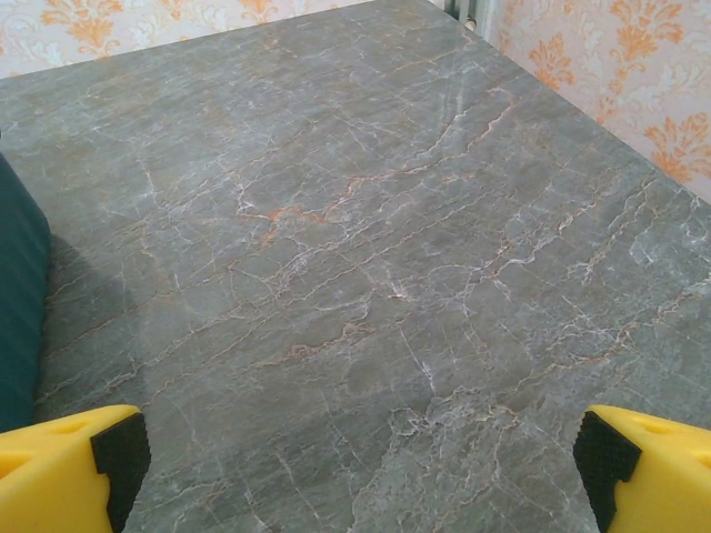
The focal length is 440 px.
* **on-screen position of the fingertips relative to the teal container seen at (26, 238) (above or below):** below
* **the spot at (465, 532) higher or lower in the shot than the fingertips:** lower
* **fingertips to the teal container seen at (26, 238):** 19 cm
